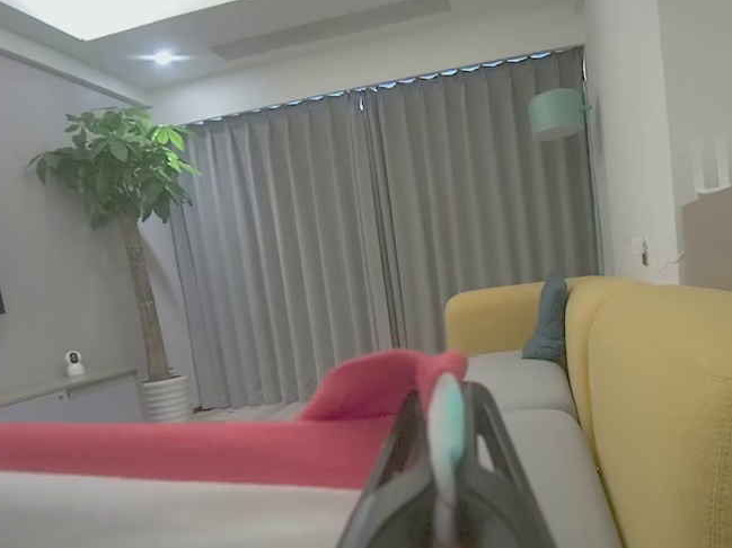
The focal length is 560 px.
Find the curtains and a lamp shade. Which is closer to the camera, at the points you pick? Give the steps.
Curtains: pixel (375, 235), depth: about 381.9 cm
Lamp shade: pixel (557, 114), depth: about 299.5 cm
Compare the depths: 299.5 < 381.9
Closer: lamp shade
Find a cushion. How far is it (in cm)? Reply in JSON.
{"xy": [549, 317], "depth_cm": 236.1}
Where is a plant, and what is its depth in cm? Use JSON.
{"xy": [117, 166], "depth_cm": 309.9}
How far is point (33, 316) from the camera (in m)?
2.867
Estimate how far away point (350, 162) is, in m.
3.778
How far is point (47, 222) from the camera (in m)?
3.001
